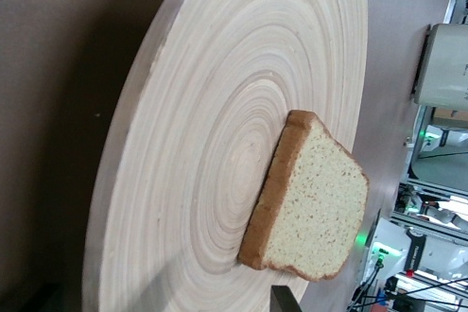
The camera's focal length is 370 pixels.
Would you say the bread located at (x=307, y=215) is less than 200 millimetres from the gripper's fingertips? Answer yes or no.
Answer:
Yes.
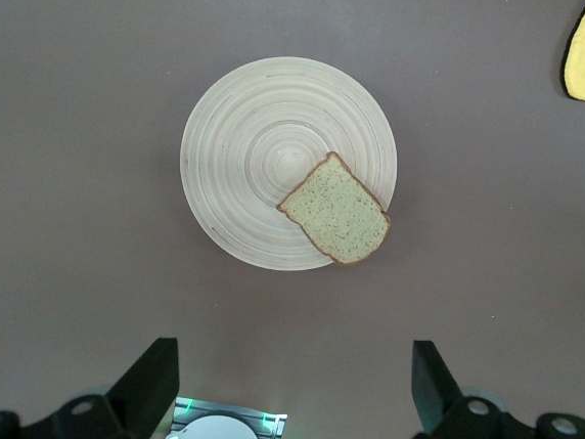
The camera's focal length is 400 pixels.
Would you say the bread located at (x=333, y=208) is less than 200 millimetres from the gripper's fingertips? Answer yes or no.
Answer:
No.
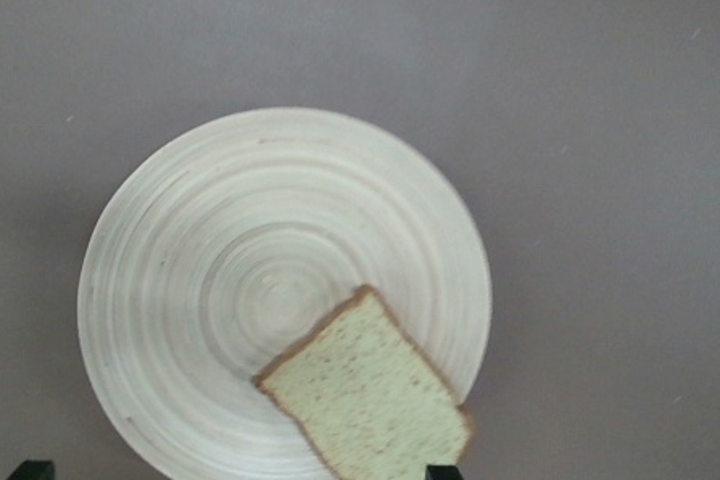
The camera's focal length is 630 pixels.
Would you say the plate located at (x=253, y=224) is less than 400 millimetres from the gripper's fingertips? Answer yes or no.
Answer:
Yes.
